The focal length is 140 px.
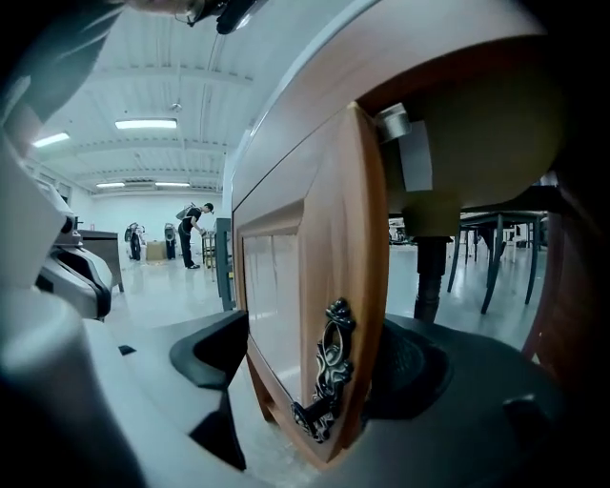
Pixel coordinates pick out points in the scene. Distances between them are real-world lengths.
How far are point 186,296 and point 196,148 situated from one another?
320.2cm

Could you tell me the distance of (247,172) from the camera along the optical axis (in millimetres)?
177

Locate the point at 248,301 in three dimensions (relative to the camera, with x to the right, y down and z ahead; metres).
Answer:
(-0.093, 0.103, 0.222)

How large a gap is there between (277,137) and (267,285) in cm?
14.8

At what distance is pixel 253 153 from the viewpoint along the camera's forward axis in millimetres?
157

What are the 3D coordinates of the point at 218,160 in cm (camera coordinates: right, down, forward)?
(-245.1, -230.4, 349.7)

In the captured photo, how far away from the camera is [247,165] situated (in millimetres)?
177

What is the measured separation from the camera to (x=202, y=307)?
3.583 feet

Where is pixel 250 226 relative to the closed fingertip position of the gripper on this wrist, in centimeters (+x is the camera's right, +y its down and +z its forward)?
(-6.1, -7.1, 7.0)

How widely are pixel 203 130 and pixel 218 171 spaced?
2056 mm

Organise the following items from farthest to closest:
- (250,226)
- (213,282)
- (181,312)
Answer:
(213,282)
(181,312)
(250,226)

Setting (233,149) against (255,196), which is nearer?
(255,196)

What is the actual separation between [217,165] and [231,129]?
187.9 centimetres

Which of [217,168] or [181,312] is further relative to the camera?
[217,168]

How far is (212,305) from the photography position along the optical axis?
1.150 metres

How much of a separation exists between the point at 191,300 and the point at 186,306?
0.143 metres

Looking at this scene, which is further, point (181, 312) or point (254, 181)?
point (181, 312)

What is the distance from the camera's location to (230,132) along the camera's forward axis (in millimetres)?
2369

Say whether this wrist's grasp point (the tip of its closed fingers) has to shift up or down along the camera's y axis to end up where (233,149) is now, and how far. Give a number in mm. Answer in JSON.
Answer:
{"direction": "up", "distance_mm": 2108}

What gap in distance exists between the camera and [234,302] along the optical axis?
0.855 m

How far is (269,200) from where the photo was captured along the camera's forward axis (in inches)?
5.02

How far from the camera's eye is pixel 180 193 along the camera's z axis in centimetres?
388.1

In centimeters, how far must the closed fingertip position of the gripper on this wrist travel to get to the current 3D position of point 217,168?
520.1

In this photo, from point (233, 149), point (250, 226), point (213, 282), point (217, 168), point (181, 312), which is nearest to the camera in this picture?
point (250, 226)

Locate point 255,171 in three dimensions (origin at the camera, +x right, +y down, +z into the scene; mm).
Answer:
(-54, -78, 148)

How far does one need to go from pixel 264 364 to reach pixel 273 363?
0.036m
